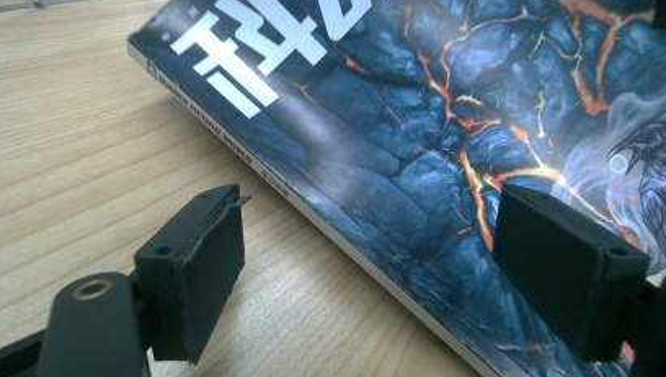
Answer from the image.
I'd like to know which is nearer the camera: the surface at 177,84 or the surface at 177,307.
the surface at 177,307

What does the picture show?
A dark blue magazine with glowing orange cracks on its cover lies on a light wooden surface, with black gripper fingers in front of it.

Pick the nearer of the surface at 526,226 and the surface at 136,230.
the surface at 526,226

How far back from the lens is the dark lava-patterned cover at 441,113?
12.6 cm

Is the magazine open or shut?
Shut

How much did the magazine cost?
Can't tell from the photo

